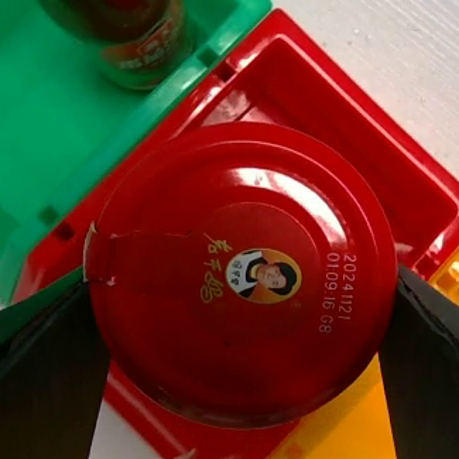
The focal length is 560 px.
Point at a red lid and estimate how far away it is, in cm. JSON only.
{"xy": [240, 264], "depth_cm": 11.4}
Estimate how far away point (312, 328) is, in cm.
11.6
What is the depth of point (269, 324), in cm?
11.5
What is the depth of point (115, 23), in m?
0.197
